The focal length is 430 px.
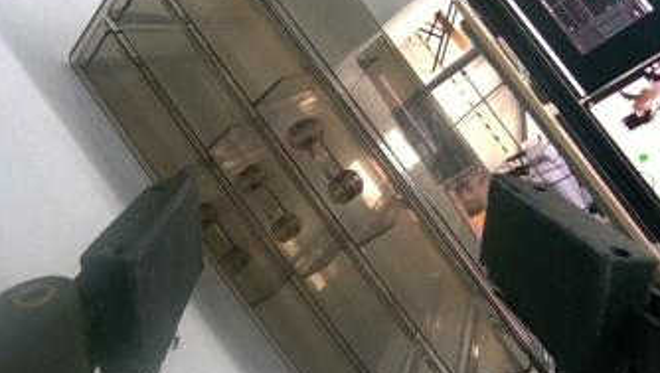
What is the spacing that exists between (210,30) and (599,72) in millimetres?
1668

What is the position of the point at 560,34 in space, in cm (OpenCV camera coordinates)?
(80.2, -53.3, 153.2)

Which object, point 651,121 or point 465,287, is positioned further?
point 651,121

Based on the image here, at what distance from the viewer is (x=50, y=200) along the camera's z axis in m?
0.17

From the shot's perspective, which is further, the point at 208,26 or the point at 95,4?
the point at 95,4

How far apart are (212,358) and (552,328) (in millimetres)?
146

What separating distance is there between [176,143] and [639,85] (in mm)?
1686

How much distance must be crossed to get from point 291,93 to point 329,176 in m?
0.04

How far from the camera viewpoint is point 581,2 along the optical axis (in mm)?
1478

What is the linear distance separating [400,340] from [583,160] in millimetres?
1196

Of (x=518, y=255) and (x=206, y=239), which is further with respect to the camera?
(x=206, y=239)

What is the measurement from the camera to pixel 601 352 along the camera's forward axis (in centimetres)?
7.2

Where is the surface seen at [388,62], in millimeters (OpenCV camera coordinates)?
(36, -77, 267)

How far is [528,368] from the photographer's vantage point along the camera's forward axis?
166mm

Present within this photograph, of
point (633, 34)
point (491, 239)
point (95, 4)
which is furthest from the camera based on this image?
point (633, 34)

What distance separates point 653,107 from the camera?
144.7cm

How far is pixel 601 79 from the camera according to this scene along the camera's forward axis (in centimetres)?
150.0

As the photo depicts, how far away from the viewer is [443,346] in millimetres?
179

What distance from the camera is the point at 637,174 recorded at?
1.05m

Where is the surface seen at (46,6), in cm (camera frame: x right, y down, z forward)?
(-14.8, -9.4, 21.1)

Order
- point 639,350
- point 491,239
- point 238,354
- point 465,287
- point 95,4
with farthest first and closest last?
point 95,4 > point 238,354 > point 465,287 > point 491,239 > point 639,350

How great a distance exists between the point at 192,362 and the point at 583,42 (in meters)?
1.71

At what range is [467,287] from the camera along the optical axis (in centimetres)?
16.7
